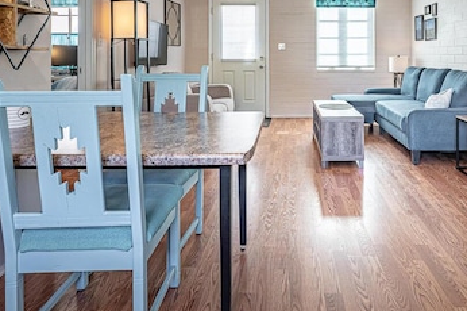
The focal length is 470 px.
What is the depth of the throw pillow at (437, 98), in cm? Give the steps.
Endpoints: (424, 106), (452, 96)
True span ~ 30.0 cm
Apparent span = sqrt((452 - 424)**2 + (106 - 96)**2) = 30 px
Distance from the camera = focal length * true span / apparent span = 470 * 30.0 / 30 = 470.0 cm
